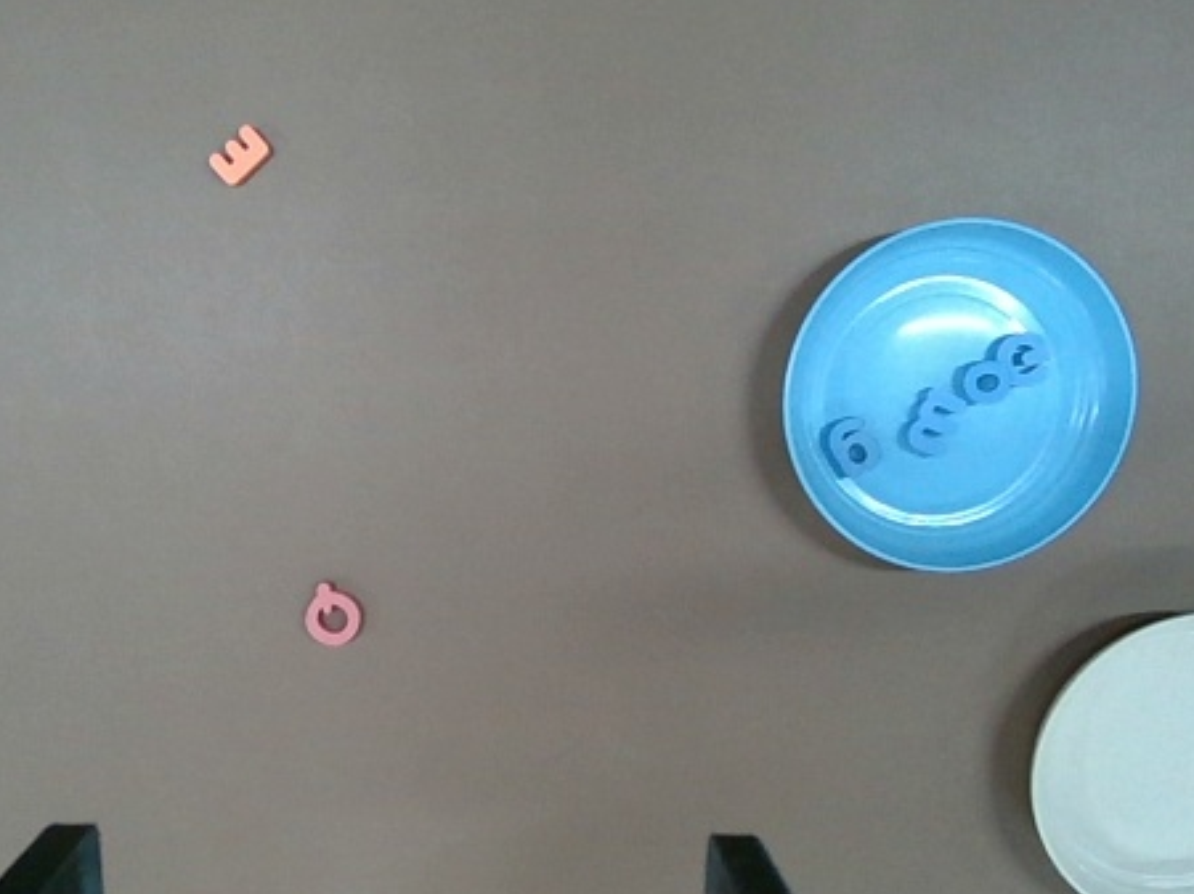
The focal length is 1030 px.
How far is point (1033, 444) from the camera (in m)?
0.592
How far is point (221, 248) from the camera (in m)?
0.594
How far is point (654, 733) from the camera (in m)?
0.626
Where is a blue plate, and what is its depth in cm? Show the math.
Pixel: (959, 375)
Endpoints: (831, 523), (1088, 266)
Apparent size = sqrt((1088 - 831)**2 + (523 - 266)**2) = 363 px
True size ~ 19.8 cm
Depth = focal length * true size / apparent size = 1030 * 19.8 / 363 = 56.2 cm
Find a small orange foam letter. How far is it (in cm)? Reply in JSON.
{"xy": [245, 152], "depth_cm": 58.3}
